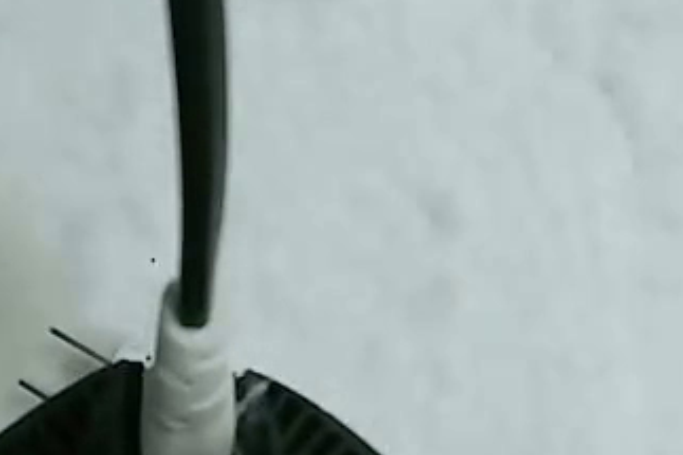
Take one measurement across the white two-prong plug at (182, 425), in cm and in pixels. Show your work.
Real span ~ 1.2 cm
Edges: (141, 420), (233, 432)
Apparent span = sqrt((233 - 141)**2 + (432 - 420)**2) = 93 px
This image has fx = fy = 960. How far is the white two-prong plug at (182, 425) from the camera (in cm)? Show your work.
Distance from the camera = focal length * real span / apparent span = 960 * 1.2 / 93 = 12.4 cm
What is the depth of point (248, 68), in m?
0.208
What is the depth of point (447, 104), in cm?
20.6
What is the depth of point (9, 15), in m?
0.212
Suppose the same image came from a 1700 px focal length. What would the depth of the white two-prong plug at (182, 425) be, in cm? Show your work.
Distance from the camera = focal length * real span / apparent span = 1700 * 1.2 / 93 = 21.9 cm
